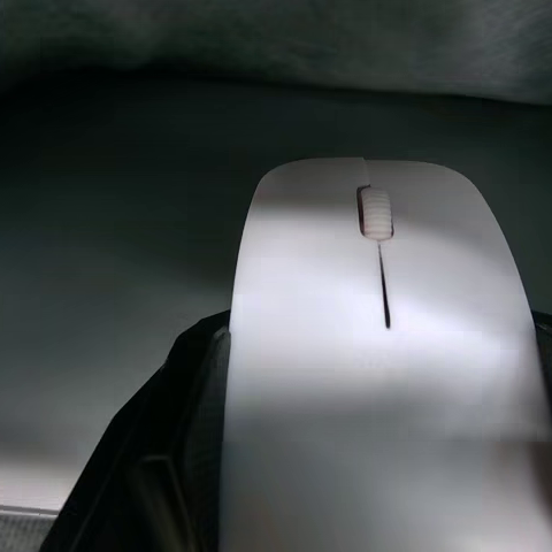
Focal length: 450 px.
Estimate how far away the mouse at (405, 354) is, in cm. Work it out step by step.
Actual span ≈ 5.3 cm
Edges: (230, 354), (537, 354)
Span in the image = 537 - 230 = 307 px
Depth = focal length * actual span / span in the image = 450 * 5.3 / 307 = 7.8 cm
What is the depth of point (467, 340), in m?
0.078
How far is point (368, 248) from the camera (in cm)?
8.6
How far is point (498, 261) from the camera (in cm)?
8.8
